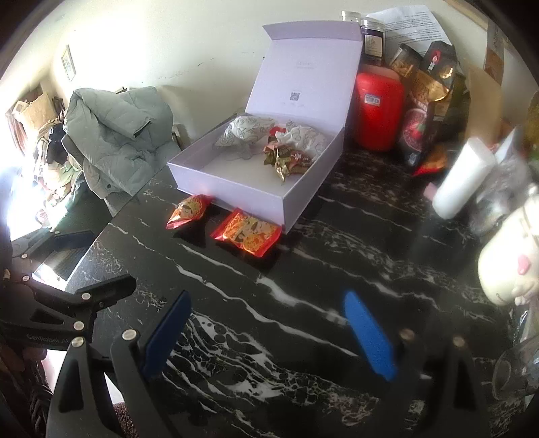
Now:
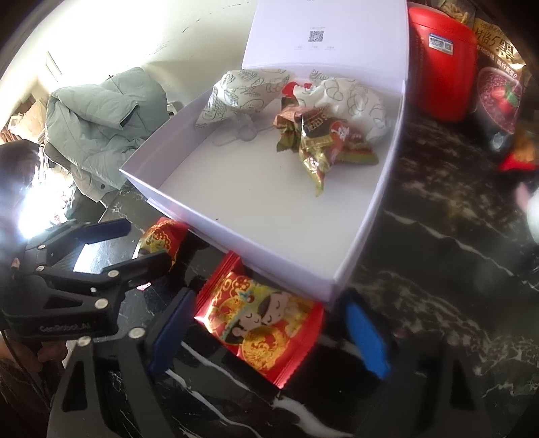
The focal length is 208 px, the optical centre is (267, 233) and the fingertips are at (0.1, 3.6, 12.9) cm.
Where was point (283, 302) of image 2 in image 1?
[263, 225]
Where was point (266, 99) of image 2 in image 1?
[259, 136]
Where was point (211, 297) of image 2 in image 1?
[227, 224]
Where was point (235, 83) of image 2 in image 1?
[244, 125]
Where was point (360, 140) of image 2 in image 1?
[307, 161]
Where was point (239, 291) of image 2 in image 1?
[242, 219]
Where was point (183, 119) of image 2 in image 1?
[207, 140]
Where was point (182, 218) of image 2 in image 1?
[211, 190]
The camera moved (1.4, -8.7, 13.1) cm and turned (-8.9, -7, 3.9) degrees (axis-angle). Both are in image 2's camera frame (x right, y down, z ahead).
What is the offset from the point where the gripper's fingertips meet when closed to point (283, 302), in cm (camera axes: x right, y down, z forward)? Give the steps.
Same point in image 1: (263, 225)
Lens distortion: small
Corrected for the turn = (263, 225) rotated by (8.9, 7, -3.9) degrees = (287, 191)
Disparity in y = 191 − 302 = -111 px
Pixels from centre = 191 − 233 = -42 px
Depth = (focal length × move down − pixels from centre × move ahead) / disparity = (208 × (-8.7) − (-42) × 13.1) / (-111) = (-1809.6 − (-550.2)) / (-111) = -1259.4 / (-111) = 11.3 cm
Right of the camera ≈ 0.9 cm
Down from the camera ≈ 4.0 cm
Offset = (right, down, depth) − fingertips = (0.9, 4.0, 11.3) − (0.1, 3.6, 12.9) = (0.8, 0.4, -1.6) cm
Would the fingertips close on that exact spot? yes
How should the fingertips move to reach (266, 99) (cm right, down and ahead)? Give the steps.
Same point in image 1: (259, 136)
Lens distortion: too large to triangulate
Depth by eye ≈ 18.9 cm
Right of the camera ≈ -0.1 cm
Down from the camera ≈ -14.3 cm
Offset = (right, down, depth) − fingertips = (-0.1, -14.3, 18.9) − (0.1, 3.6, 12.9) = (-0.2, -17.9, 6.0) cm
Would the fingertips close on that exact spot? no
